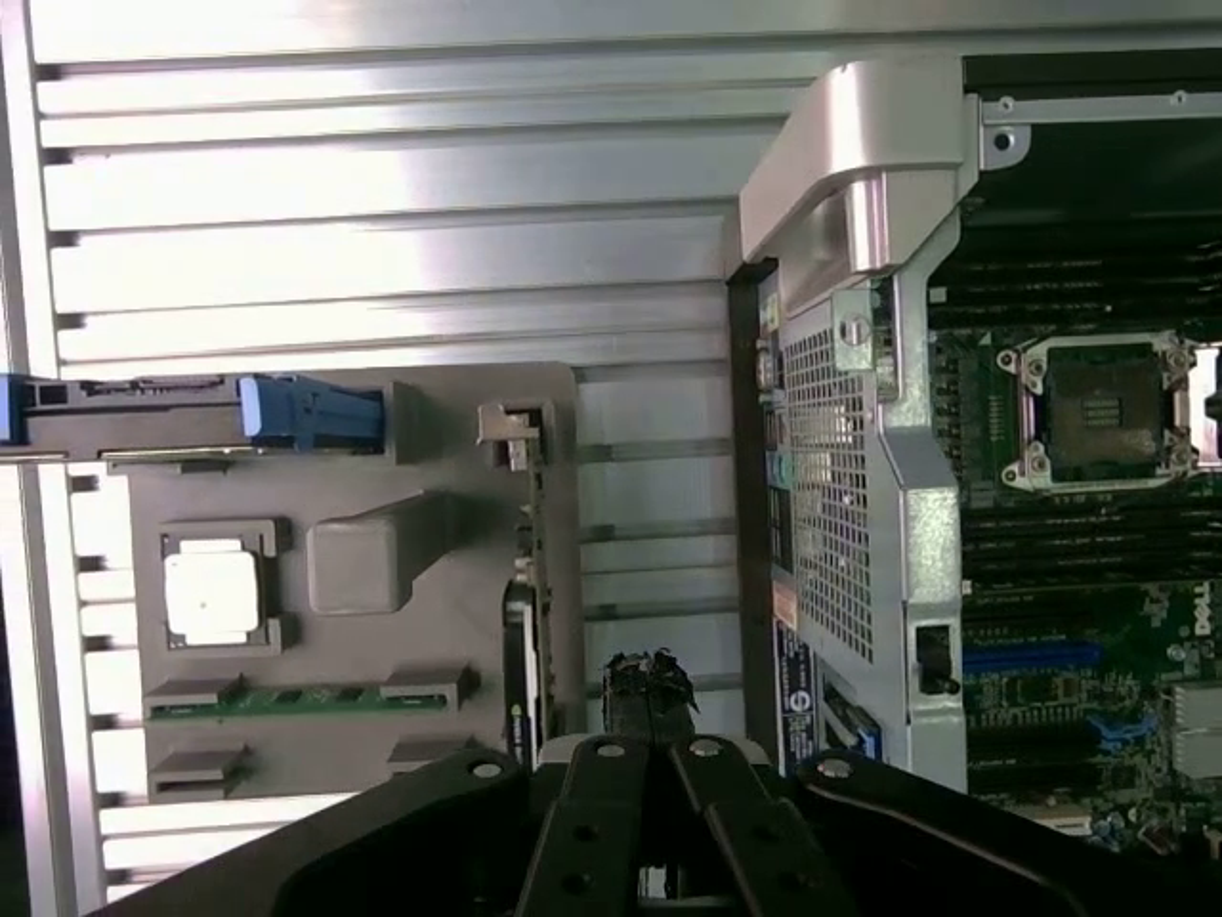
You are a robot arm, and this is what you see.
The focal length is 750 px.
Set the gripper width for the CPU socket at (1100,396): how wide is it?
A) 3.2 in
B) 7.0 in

A

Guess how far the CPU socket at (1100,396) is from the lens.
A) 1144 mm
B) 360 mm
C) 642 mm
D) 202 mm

B

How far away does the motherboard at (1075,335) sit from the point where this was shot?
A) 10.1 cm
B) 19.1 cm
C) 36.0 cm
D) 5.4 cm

C

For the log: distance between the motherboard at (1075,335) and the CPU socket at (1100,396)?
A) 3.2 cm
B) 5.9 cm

A

